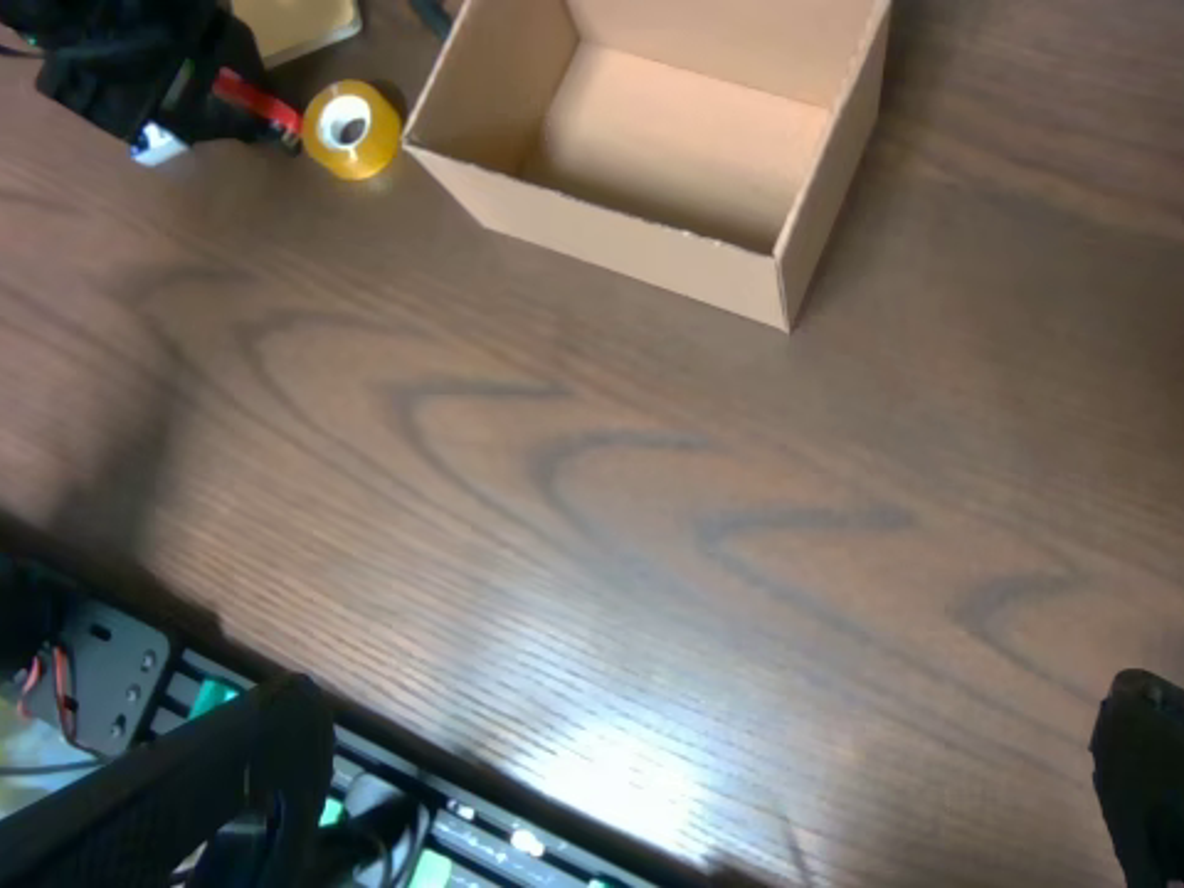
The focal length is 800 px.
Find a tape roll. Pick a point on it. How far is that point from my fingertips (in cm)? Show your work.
Where the fingertips would meet: at (699, 734), depth ≈ 9.5 cm
Tape roll: at (349, 122), depth ≈ 48.2 cm
Ahead = object depth - fingertip depth = 48.2 - 9.5 = 38.7 cm
Right of the fingertips ≈ -21.3 cm
Down from the fingertips ≈ -22.8 cm
Straight-line distance = sqrt(ahead^2 + right^2 + down^2) = sqrt(38.7^2 + (-21.3)^2 + (-22.8)^2) = 49.7 cm
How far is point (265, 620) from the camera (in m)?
0.452
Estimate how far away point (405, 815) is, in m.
0.402
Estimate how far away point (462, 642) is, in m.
0.432
